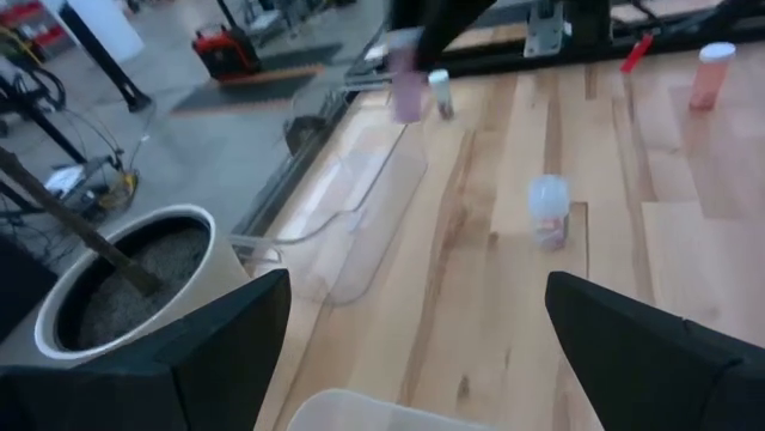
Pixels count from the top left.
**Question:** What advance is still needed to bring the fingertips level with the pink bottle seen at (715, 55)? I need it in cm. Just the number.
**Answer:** 31.3

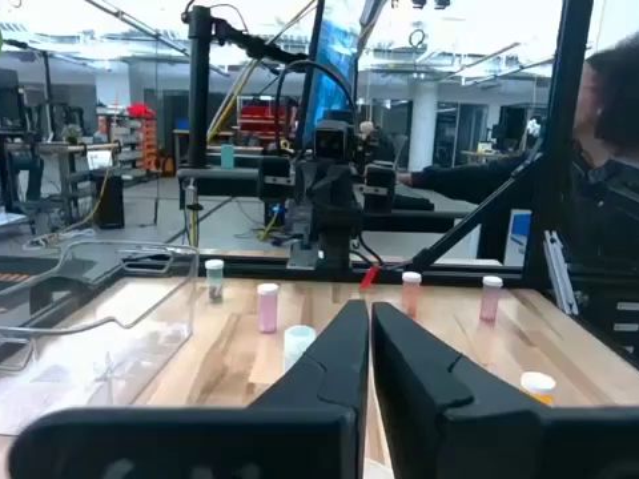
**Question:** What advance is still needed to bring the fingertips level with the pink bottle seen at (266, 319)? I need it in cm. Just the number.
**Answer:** 28.8

